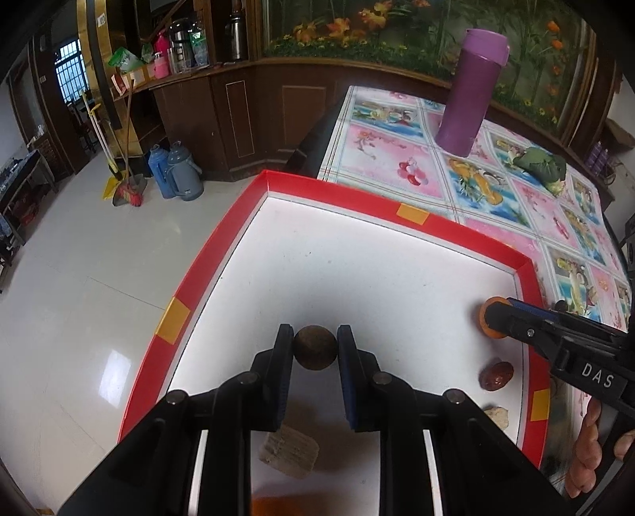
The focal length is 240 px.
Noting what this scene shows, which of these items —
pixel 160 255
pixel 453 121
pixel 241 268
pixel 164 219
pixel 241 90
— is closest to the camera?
pixel 241 268

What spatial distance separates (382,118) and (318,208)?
27.2 centimetres

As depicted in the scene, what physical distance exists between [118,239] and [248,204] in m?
1.57

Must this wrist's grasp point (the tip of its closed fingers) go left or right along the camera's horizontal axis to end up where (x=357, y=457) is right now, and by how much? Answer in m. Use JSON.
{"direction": "right", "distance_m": 0.024}

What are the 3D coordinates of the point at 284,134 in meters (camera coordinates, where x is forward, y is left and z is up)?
(1.250, 0.177, 0.767)

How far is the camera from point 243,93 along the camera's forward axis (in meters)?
1.00

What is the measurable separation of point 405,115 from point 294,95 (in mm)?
930

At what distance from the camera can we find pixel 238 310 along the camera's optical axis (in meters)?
0.15

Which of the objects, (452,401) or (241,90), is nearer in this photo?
(452,401)

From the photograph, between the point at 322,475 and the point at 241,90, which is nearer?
the point at 322,475

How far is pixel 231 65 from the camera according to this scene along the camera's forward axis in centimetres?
86.4

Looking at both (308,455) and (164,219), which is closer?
(308,455)

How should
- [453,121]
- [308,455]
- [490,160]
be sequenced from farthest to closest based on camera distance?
[490,160], [453,121], [308,455]

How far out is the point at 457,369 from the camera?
13.5 cm

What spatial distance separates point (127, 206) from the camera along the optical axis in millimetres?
1345

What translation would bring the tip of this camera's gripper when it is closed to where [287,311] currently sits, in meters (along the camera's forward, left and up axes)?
(0.021, 0.017, 0.008)

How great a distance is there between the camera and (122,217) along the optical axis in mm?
1284

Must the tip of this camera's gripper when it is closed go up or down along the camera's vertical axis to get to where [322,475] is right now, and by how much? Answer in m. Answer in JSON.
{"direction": "down", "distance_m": 0.078}

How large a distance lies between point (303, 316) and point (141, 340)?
1.10m

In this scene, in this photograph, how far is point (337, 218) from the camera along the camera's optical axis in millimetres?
198

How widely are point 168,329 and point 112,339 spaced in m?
1.21

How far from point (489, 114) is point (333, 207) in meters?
1.27

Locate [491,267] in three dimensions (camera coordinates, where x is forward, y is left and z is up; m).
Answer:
(0.186, -0.164, 0.001)

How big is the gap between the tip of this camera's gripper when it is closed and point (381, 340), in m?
0.04

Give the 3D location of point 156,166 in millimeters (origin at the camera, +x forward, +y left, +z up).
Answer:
(1137, 945, 608)

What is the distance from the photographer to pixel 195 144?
1.19 meters

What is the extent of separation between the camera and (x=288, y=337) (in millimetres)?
107
